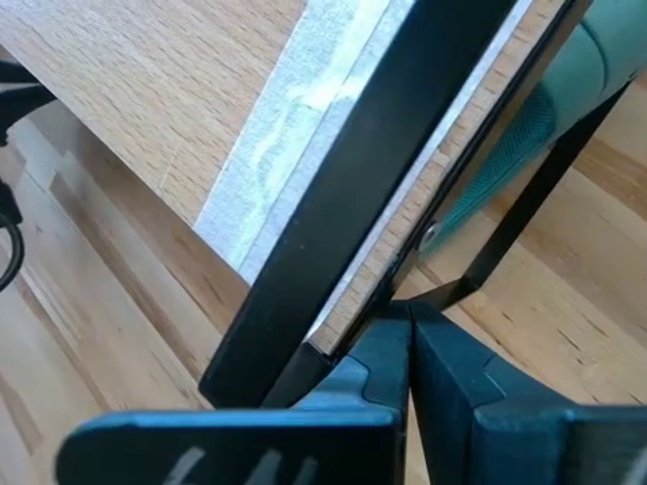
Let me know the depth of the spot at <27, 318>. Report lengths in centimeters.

Looks like 44.5cm.

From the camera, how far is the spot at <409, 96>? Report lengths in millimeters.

Roughly 82mm.

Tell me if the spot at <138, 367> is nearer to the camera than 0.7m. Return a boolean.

true

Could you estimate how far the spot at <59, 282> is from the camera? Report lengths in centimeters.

About 41.6cm from the camera.

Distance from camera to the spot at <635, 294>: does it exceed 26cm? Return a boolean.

false

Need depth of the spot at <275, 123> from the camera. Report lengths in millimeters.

That's 108mm.

